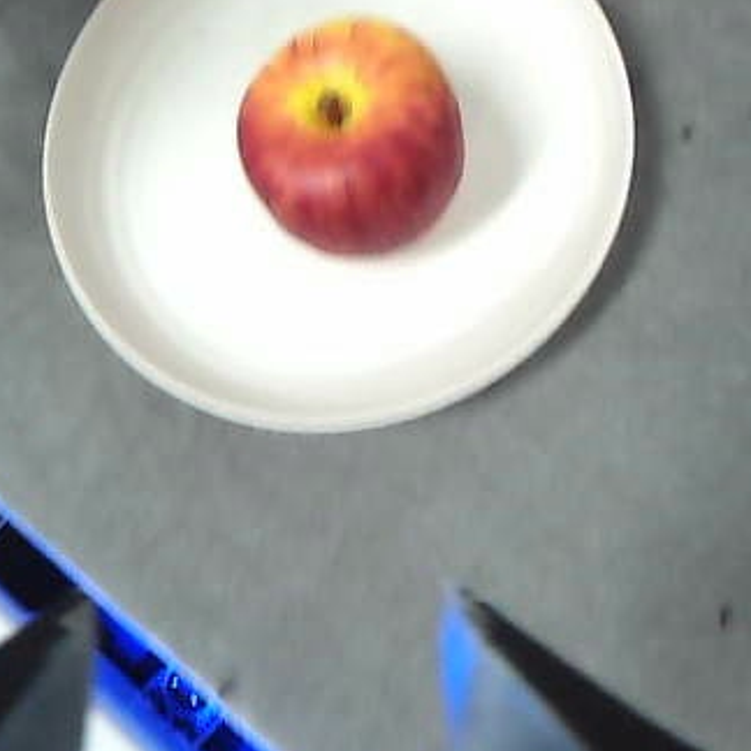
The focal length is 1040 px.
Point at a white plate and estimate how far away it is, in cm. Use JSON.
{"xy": [276, 334], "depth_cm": 36.4}
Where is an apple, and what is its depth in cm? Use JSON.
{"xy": [348, 117], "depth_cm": 31.9}
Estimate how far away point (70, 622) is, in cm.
11.5
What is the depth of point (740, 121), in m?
0.356
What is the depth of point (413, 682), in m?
0.344
